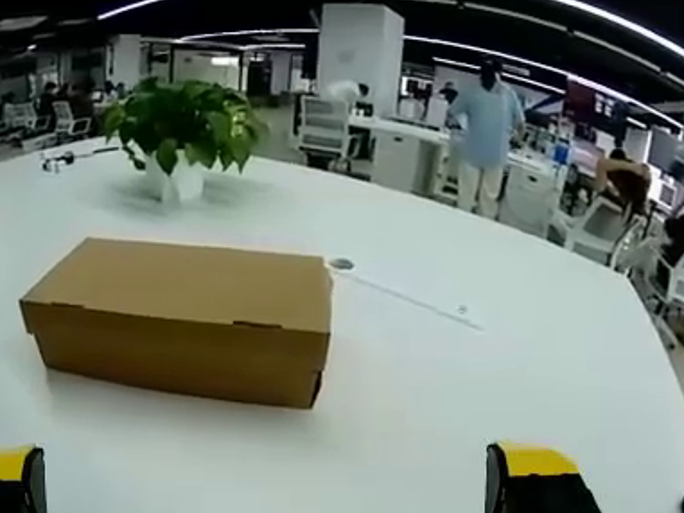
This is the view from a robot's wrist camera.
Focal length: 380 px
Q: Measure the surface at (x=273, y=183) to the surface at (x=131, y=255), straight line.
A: approximately 0.689 m
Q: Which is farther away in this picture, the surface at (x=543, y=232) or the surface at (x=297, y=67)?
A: the surface at (x=297, y=67)
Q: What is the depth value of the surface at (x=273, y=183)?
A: approximately 1.026 m
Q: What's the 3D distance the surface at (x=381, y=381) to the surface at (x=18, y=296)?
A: approximately 0.512 m
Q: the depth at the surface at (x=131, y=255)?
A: approximately 0.368 m
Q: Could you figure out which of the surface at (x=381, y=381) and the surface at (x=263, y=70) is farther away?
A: the surface at (x=263, y=70)
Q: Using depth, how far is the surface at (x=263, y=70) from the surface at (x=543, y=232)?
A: approximately 5.149 m
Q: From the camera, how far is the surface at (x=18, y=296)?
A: approximately 0.395 m
